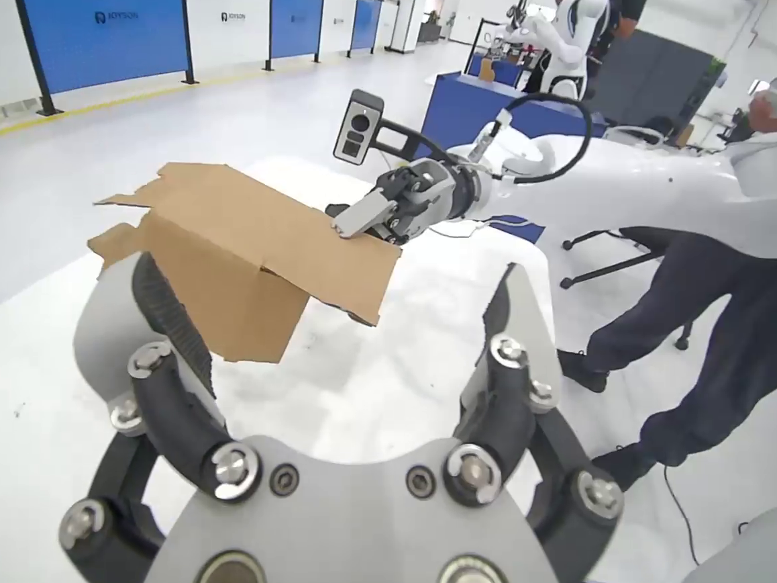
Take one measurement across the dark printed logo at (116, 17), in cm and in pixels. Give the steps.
True span ≈ 31.4 cm
Edge pixels: (94, 17), (137, 17)
Span in the image = 137 - 94 = 43 px
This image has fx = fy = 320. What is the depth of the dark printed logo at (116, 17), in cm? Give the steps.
Depth = focal length * true span / span in the image = 320 * 31.4 / 43 = 233.7 cm
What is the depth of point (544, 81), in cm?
191.2
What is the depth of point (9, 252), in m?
1.189
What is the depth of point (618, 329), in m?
1.009
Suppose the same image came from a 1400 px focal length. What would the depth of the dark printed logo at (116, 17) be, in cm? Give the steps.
Depth = focal length * true span / span in the image = 1400 * 31.4 / 43 = 1022.3 cm
